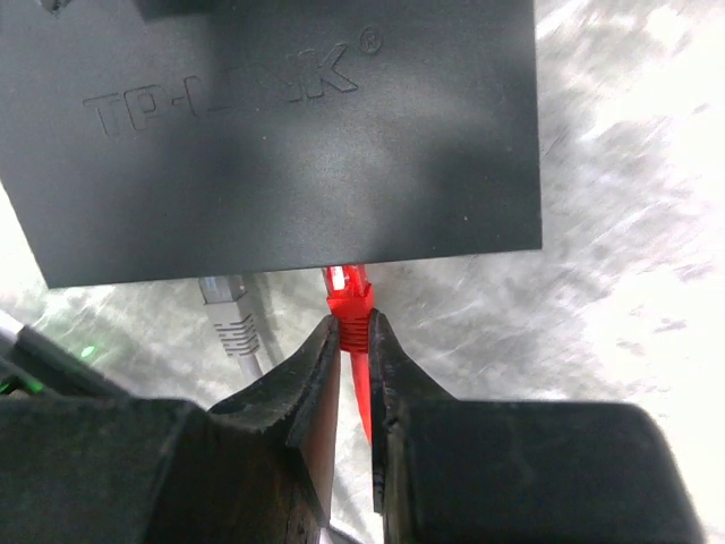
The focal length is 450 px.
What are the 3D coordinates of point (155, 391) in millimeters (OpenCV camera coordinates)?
(-95, 53, 194)

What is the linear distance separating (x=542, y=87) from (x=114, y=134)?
4.52 inches

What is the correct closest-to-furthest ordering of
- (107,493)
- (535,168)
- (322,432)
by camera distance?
1. (107,493)
2. (322,432)
3. (535,168)

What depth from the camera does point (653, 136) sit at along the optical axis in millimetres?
118

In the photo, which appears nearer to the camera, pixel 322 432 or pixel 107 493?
pixel 107 493

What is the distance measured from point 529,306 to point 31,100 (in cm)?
15.5

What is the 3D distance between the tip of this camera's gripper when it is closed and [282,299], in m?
0.03

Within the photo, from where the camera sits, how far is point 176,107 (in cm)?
11.2

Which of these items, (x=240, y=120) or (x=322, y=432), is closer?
(x=322, y=432)

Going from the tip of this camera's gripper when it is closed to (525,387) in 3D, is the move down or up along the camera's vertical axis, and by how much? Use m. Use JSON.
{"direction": "down", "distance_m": 0.022}

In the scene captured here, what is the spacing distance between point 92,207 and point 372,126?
83 mm

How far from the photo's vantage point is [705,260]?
0.13m

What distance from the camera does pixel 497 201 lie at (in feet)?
0.35

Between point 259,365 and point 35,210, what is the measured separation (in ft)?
0.30

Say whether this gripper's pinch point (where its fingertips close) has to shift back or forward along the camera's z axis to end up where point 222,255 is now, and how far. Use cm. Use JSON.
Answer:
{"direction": "back", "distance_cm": 2.5}

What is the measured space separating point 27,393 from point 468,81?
21.8 centimetres

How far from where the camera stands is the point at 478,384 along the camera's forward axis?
0.16m

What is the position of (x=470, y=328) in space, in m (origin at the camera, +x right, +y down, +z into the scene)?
(0.033, 0.020, 0.150)

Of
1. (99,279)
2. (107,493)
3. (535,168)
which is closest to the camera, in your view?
(107,493)

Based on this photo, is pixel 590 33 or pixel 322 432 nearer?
pixel 322 432

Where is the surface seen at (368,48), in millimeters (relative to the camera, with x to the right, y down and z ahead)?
(-1, -50, 101)

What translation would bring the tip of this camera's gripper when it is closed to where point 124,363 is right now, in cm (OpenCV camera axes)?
(-10.2, 2.2, 4.3)

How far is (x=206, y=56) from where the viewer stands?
0.11 metres

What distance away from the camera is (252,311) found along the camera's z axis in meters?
0.16

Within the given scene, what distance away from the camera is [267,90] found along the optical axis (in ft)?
0.35

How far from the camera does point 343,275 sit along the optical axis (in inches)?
5.46

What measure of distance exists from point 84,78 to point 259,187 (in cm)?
5.3
